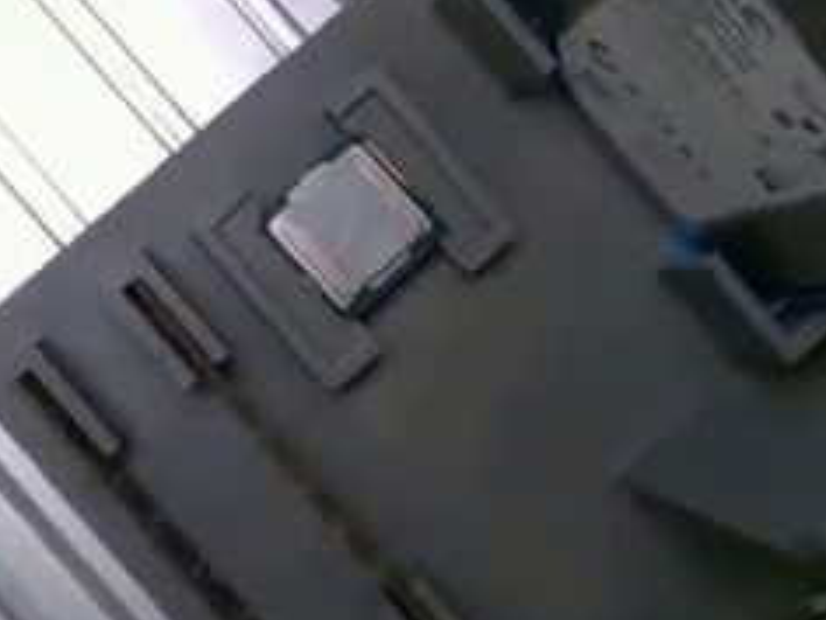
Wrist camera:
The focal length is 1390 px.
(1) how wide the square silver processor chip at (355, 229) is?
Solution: The true width of the square silver processor chip at (355, 229) is 1.4 inches.
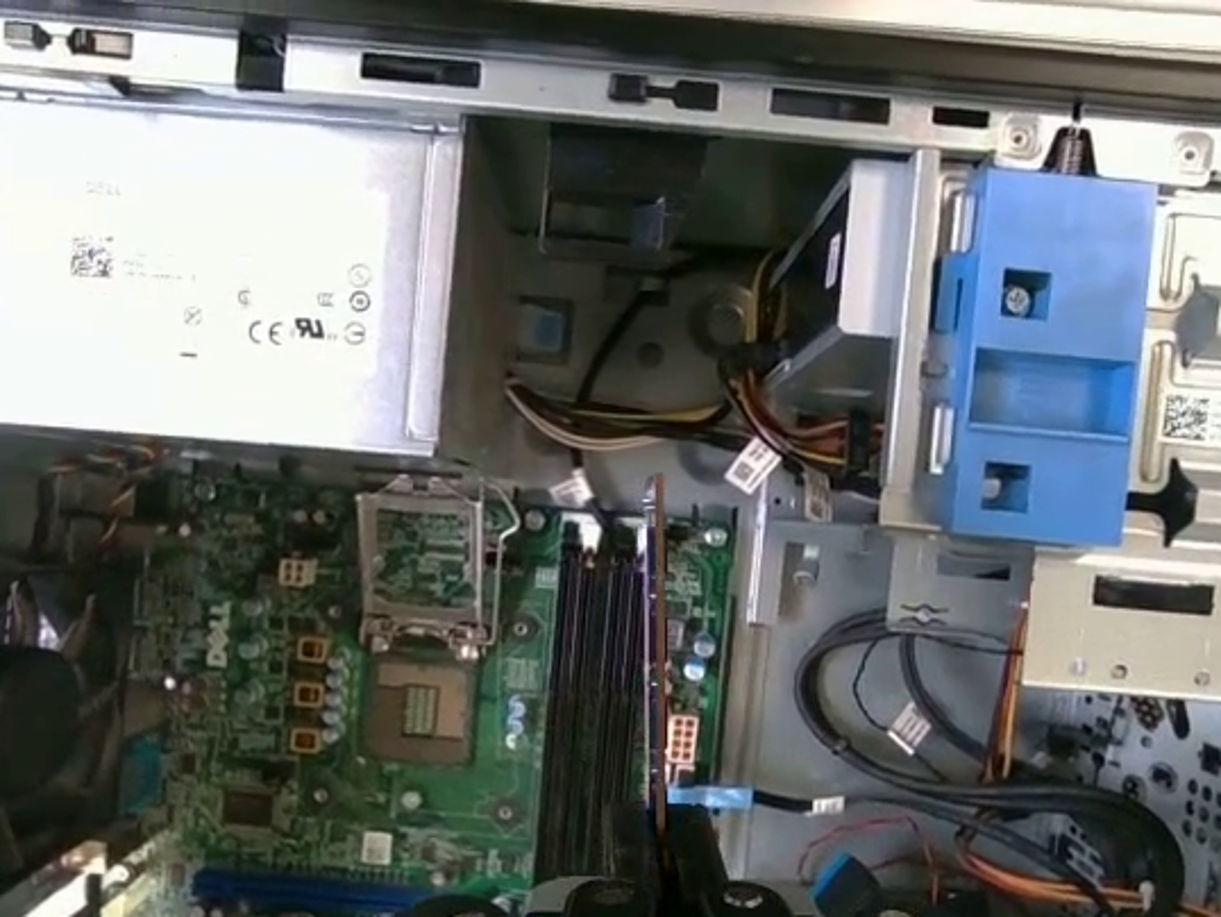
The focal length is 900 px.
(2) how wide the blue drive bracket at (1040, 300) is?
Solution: The true width of the blue drive bracket at (1040, 300) is 1.8 inches.
